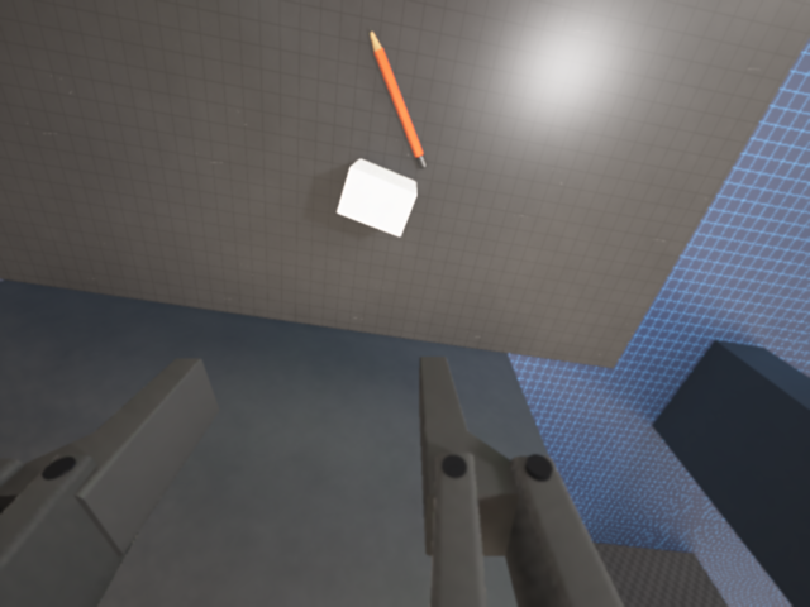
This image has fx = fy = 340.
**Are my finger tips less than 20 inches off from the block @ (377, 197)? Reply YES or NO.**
YES

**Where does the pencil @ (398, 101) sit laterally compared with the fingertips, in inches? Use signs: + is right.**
0.7

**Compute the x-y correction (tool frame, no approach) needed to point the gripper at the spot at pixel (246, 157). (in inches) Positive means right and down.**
(-5.5, -1.5)

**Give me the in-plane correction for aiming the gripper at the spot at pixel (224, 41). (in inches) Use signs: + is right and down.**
(-5.4, -5.3)

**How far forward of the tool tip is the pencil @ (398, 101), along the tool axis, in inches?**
11.7

